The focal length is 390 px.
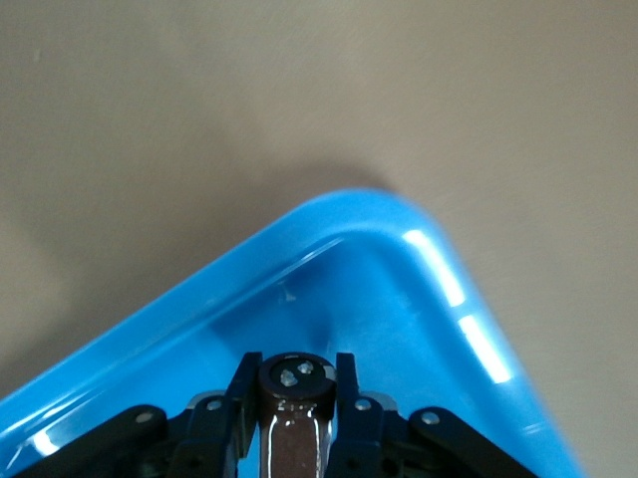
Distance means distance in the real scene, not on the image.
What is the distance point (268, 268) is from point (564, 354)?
0.143m

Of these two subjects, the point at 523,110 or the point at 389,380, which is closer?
the point at 523,110

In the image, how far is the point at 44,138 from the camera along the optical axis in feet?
0.510

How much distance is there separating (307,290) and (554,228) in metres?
0.109

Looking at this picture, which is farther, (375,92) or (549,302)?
(549,302)

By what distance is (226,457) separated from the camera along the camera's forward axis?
89 mm

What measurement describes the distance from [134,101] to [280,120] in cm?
5.9

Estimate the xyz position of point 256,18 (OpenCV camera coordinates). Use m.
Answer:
(-0.025, -0.085, 0.145)

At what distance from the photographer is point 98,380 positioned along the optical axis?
0.150 m

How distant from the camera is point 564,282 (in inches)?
6.69

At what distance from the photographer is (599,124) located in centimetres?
15.4

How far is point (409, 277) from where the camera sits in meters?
0.161

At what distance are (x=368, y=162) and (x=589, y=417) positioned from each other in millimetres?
165

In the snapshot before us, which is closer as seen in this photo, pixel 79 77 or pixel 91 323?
pixel 79 77

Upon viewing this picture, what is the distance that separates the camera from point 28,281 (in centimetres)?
17.0

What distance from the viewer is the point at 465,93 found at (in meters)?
0.152

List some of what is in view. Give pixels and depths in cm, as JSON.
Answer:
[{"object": "capacitor", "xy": [296, 399], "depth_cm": 12.1}]

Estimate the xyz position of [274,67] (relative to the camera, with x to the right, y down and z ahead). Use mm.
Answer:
(-18, -68, 149)
